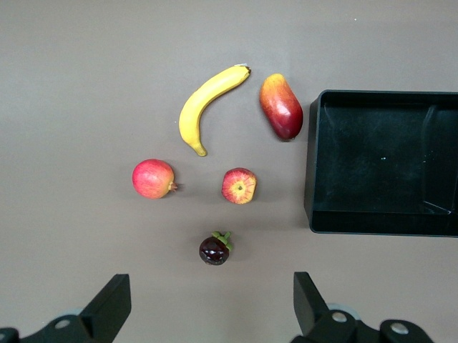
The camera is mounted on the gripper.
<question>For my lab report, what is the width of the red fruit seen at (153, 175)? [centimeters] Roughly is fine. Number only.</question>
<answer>8</answer>
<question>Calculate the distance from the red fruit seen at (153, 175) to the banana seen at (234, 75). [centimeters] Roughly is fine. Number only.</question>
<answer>24</answer>
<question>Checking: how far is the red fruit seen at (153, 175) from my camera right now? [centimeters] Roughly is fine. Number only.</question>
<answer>51</answer>
